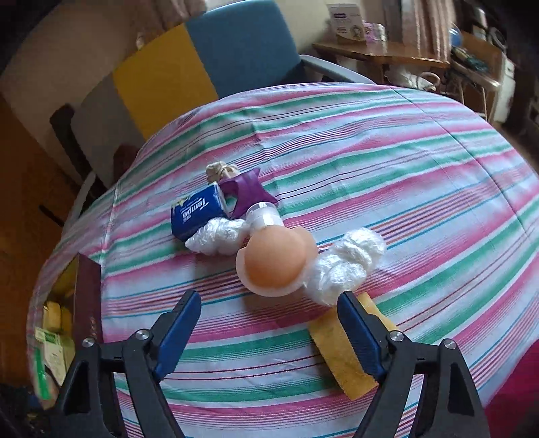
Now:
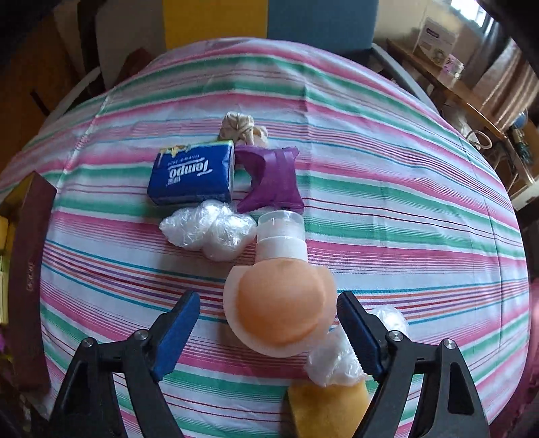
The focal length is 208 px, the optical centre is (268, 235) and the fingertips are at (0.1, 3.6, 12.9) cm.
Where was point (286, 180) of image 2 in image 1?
[256, 188]
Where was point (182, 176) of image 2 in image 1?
[191, 213]
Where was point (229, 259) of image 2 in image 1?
[237, 249]
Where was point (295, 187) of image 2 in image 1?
[263, 190]
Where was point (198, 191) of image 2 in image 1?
[205, 219]
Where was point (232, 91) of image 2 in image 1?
[206, 151]
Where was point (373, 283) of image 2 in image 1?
[348, 227]
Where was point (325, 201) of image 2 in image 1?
[291, 191]
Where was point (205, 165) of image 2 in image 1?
[203, 201]
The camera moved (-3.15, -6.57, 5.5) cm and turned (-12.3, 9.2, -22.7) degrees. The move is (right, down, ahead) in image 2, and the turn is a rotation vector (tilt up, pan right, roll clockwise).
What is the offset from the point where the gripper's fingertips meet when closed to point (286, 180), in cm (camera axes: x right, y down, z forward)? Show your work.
In image 1: (256, 188)
Lens distortion: small
With the camera's turn undone = (256, 188) rotated by (12.3, -9.2, 22.7) degrees = (251, 130)
Shift in y = 130 - 180 = -50 px
Pixels from centre = 130 - 235 = -105 px
Depth = (focal length * move down - pixels from centre * move ahead) / shift = (208 * (-6.57) - (-105) * 5.5) / (-50) = (-1366.56 - (-577.5)) / (-50) = -789.06 / (-50) = 15.8 cm
Right of the camera = (x - centre x) * depth / focal length = (286 - 268) * 15.8 / 208 = 1.4 cm
Down from the camera = (y - centre y) * depth / focal length = (180 - 235) * 15.8 / 208 = -4.2 cm
From the fingertips = (right, down, depth) - fingertips = (1.4, -4.2, 15.8) - (0.1, 3.6, 12.9) = (1.3, -7.8, 2.9) cm
Would the fingertips close on that exact spot? no
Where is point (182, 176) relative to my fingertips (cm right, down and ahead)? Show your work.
In image 1: (191, 213)
Lens distortion: small
With the camera's turn undone = (191, 213) rotated by (12.3, -9.2, 22.7) degrees = (171, 124)
Shift in y = 124 - 176 = -52 px
Pixels from centre = 124 - 235 = -111 px
Depth = (focal length * move down - pixels from centre * move ahead) / shift = (208 * (-6.57) - (-111) * 5.5) / (-52) = (-1366.56 - (-610.5)) / (-52) = -756.06 / (-52) = 14.5 cm
Right of the camera ~ -6.7 cm
Down from the camera ~ -4.6 cm
From the fingertips = (right, down, depth) - fingertips = (-6.7, -4.6, 14.5) - (0.1, 3.6, 12.9) = (-6.8, -8.2, 1.6) cm
Would the fingertips close on that exact spot? no
